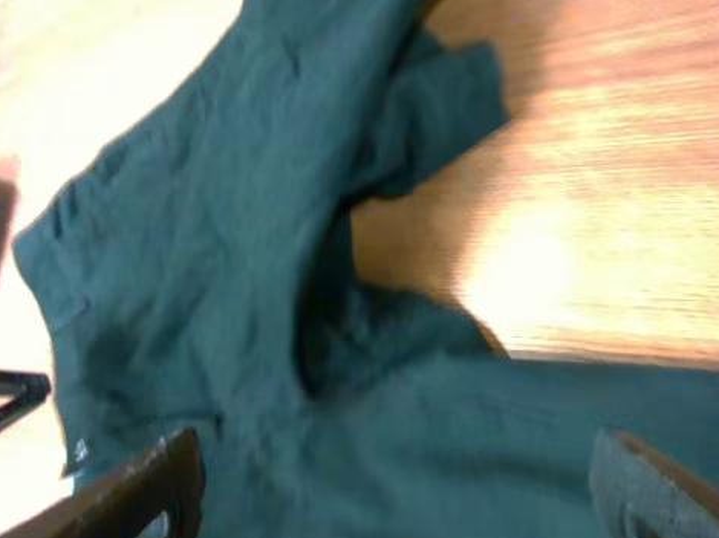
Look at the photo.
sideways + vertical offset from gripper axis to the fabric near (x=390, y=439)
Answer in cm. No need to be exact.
left by 1 cm, then down by 11 cm
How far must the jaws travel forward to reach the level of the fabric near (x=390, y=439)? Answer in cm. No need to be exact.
~12 cm
